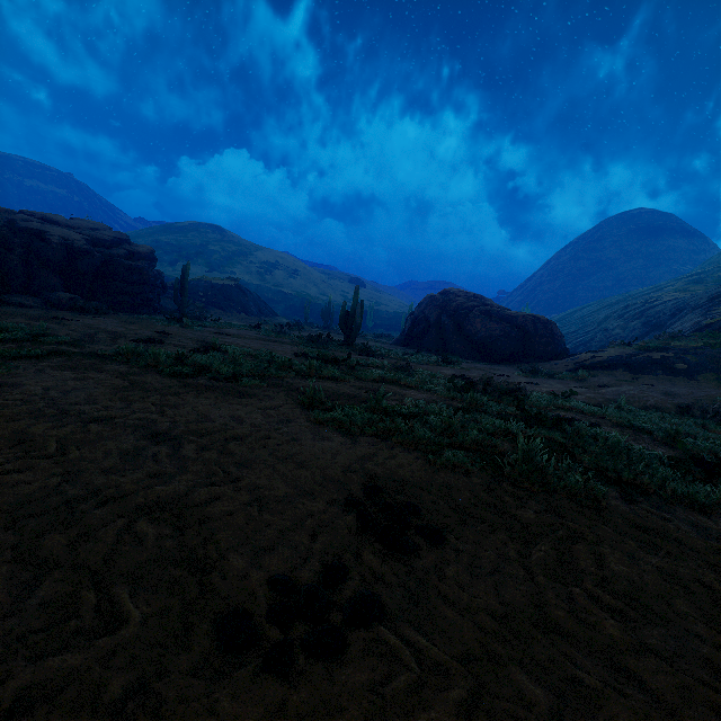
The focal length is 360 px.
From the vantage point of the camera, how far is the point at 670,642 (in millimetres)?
1905

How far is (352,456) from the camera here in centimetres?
379

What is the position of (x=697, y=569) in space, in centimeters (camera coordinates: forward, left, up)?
(261, -245, -151)

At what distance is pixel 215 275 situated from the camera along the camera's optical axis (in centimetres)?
6281

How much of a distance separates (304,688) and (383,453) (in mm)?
2664

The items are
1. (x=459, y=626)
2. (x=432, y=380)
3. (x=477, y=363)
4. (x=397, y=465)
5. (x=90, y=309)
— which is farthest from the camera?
(x=477, y=363)

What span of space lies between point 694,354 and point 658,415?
31.3 ft

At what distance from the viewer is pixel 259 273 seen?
7044 cm

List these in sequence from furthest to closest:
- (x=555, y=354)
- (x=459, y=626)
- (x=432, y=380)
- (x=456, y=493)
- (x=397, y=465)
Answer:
(x=555, y=354) > (x=432, y=380) > (x=397, y=465) > (x=456, y=493) > (x=459, y=626)

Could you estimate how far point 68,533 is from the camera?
6.64 feet

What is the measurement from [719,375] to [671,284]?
4573 centimetres

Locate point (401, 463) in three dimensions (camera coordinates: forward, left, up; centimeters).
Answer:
(380, -43, -109)

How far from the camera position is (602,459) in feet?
15.7

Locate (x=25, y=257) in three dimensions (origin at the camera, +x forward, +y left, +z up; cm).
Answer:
(1622, 1508, 464)

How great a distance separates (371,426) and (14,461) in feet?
11.8

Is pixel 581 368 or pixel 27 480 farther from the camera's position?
pixel 581 368

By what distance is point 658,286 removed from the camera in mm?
51750

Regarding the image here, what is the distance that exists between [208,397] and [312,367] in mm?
3255

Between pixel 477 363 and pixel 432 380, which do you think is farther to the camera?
pixel 477 363

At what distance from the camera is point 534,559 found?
8.01 feet

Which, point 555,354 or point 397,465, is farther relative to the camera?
point 555,354

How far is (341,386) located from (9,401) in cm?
508

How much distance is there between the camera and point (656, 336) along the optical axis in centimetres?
1944
